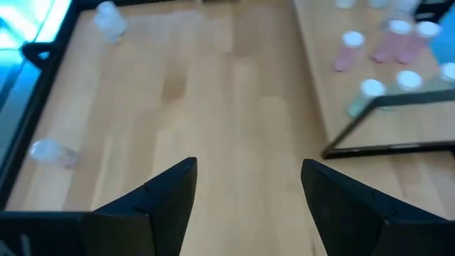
how far do my fingers have to go to hit the pinkish bottle seen at x=394, y=40, each way
Give it in cm. Number only. Use signs: + is right and up and forward.
+23.4, +6.6, +26.8

How far should the hand move laterally to line up with the translucent bottle seen at x=50, y=152, in cm? Number only. Count right as positive.
-28.8

Along the approach direction, how far is the translucent bottle seen at x=50, y=152 past the fingertips, in cm? Number only.
22.1

